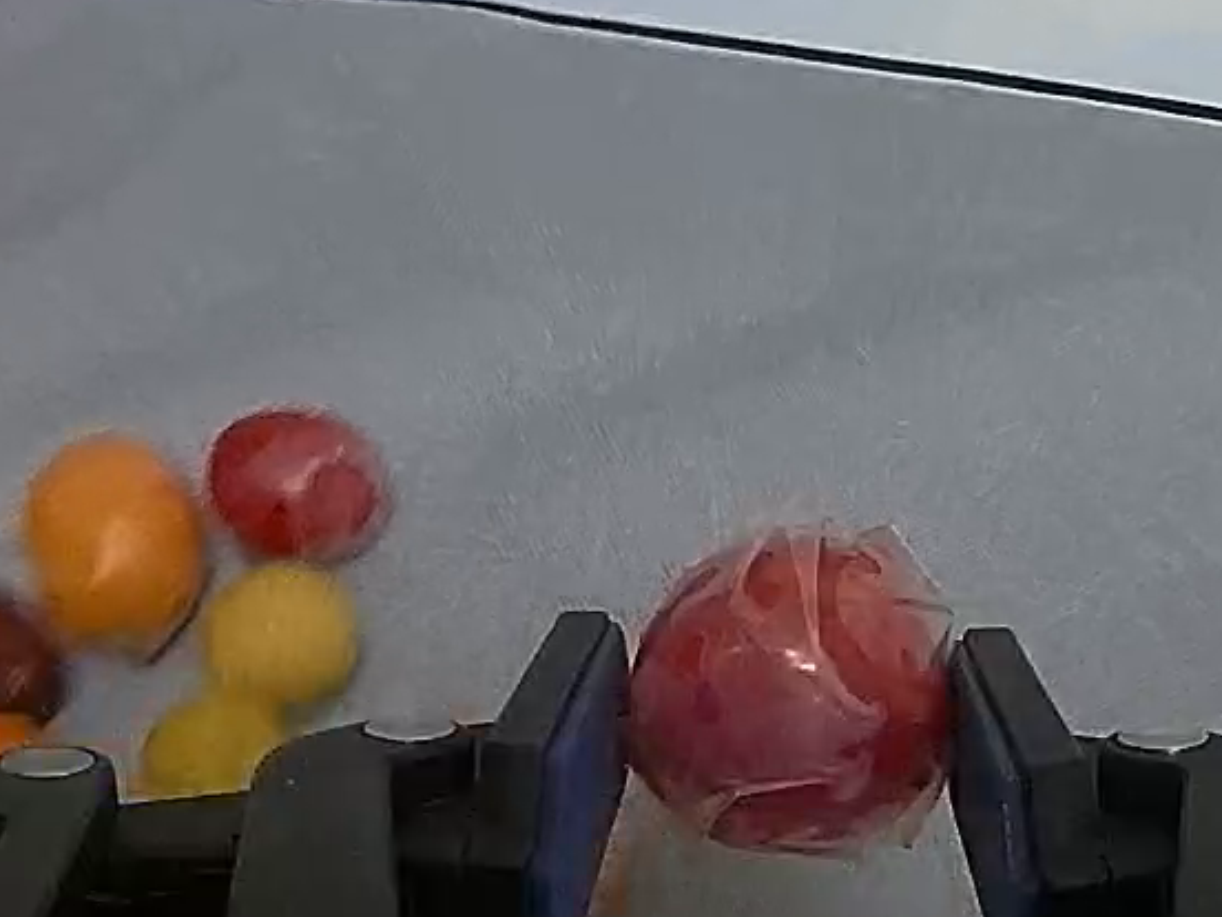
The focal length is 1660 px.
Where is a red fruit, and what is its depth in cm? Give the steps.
Position in the image: (293, 483)
Edge pixels: (207, 478), (391, 491)
Size in the image = √((391 - 207)² + (491 - 478)²) = 184 px
Actual size ≈ 3.6 cm
Distance from the camera = focal length × actual size / size in the image = 1660 × 3.6 / 184 = 32.5 cm
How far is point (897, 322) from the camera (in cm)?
35.0
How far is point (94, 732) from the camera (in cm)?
27.7
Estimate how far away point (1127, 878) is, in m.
0.093
